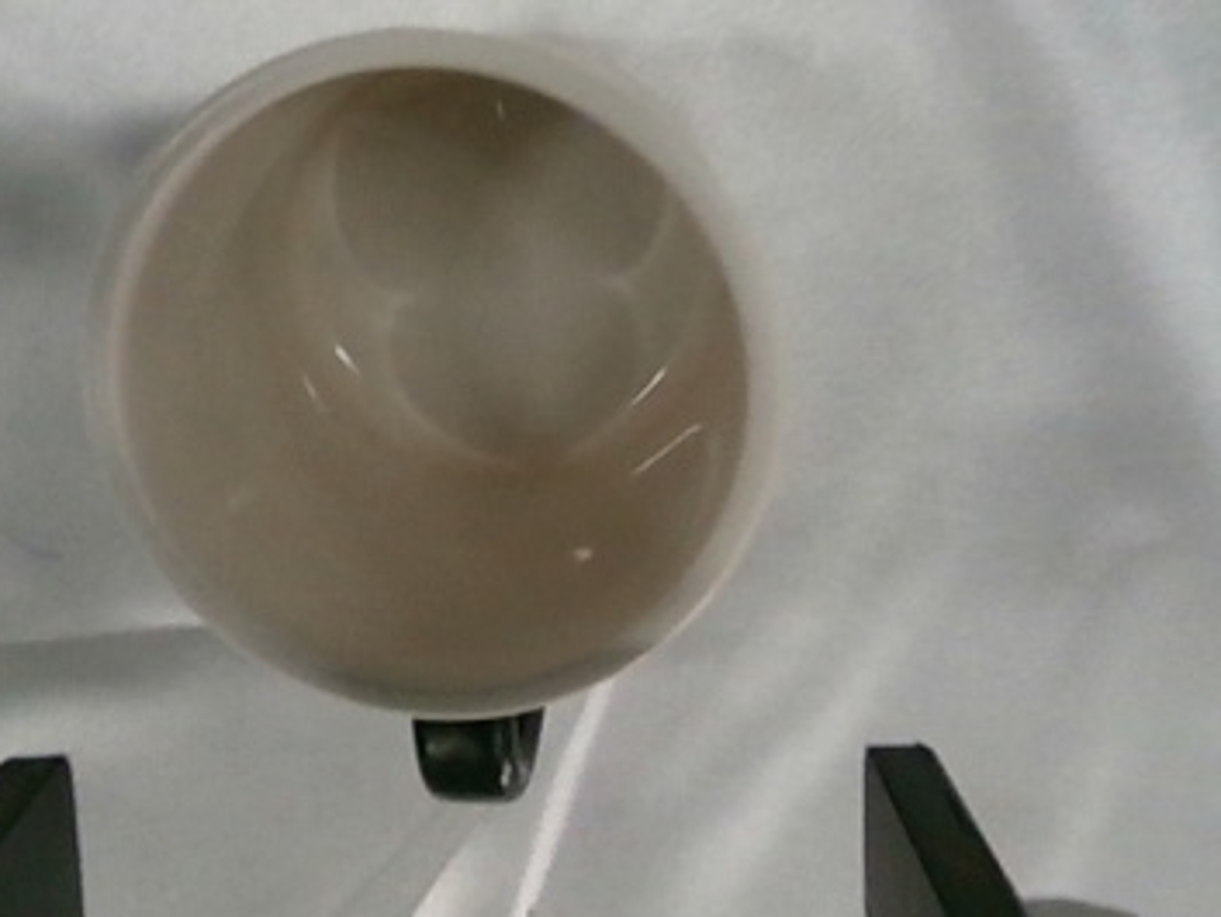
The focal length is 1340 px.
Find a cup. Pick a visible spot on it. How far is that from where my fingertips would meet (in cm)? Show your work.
Where the fingertips would meet: pixel (477, 769), depth ≈ 16.4 cm
Cup: pixel (430, 389), depth ≈ 25.0 cm
Ahead = object depth - fingertip depth = 25.0 - 16.4 = 8.6 cm
Right of the fingertips ≈ -1.4 cm
Down from the fingertips ≈ -4.0 cm
Total distance = √(ahead² + right² + down²) = √(8.6² + (-1.4)² + (-4.0)²) = 9.6 cm
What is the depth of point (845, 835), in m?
0.274
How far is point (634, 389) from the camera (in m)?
0.249
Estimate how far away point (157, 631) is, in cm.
27.8
